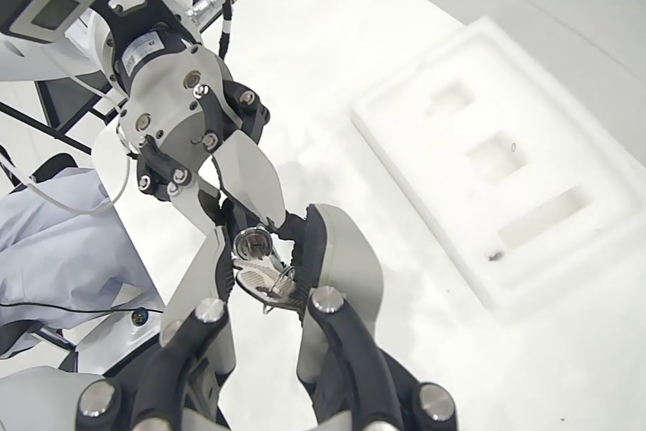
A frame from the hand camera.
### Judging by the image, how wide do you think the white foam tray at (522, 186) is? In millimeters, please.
218

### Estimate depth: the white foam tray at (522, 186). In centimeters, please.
33.8

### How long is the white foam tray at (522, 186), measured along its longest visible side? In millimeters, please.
329

